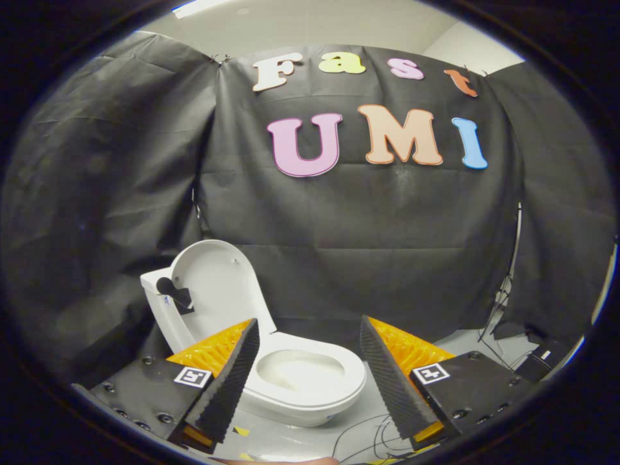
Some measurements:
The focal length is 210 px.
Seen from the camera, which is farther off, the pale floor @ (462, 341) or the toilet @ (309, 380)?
the pale floor

